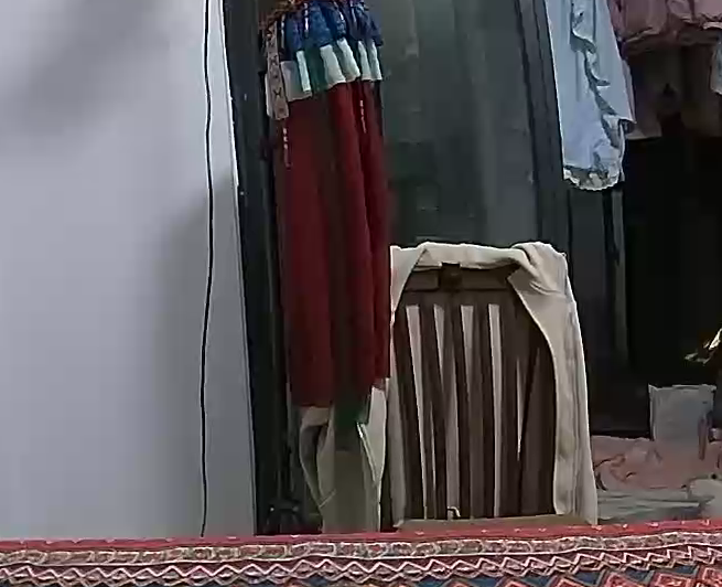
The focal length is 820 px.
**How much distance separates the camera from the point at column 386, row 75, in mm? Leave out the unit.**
2015

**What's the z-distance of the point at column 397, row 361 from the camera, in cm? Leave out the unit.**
154.2

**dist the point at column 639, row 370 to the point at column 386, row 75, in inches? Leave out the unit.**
81.0

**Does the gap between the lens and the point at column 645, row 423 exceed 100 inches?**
Yep.

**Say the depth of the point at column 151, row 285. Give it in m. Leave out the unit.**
1.825

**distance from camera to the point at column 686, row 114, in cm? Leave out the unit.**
312.7

